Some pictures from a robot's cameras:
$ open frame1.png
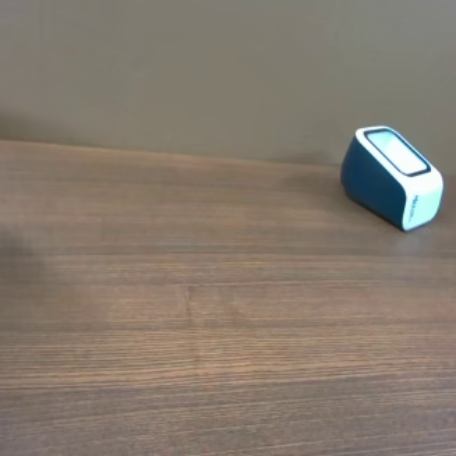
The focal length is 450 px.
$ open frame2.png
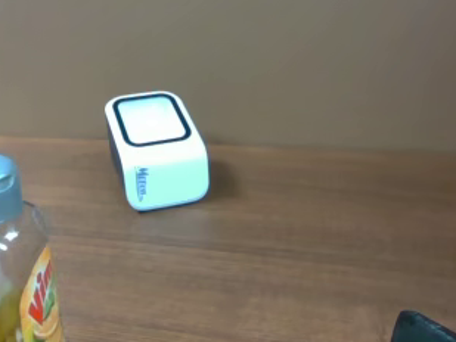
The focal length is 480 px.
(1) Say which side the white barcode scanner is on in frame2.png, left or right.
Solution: left
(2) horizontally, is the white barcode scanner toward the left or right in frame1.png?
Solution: right
